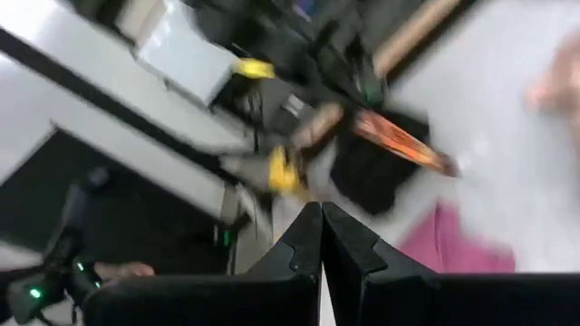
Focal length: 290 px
Is the surface at x=476, y=154 nearer to the camera than the surface at x=154, y=103, or the other way round? -> surface at x=476, y=154
what depth is the surface at x=256, y=44 at
(Unit: meters) Just the number. -> 0.35
Quick one: depth of the surface at x=477, y=203? (Unit: meters) Just the number. -> 0.38
what's the real distance the surface at x=154, y=103 to the surface at x=81, y=150
(Unit: meters) Just the number. -> 1.18
As seen in the photo, which lies farther from the camera: the surface at x=81, y=150 or the surface at x=157, y=31? -> surface at x=157, y=31
Estimate how far from the lens the surface at x=128, y=14 is. (Unit: meters) Just the number. -> 3.06
The surface at x=476, y=154 is how far from the surface at x=477, y=203? (Unit: meters) Just the number. -> 0.08
distance the surface at x=128, y=14 and the surface at x=256, y=44
(Unit: meters) Just the number. -> 3.51
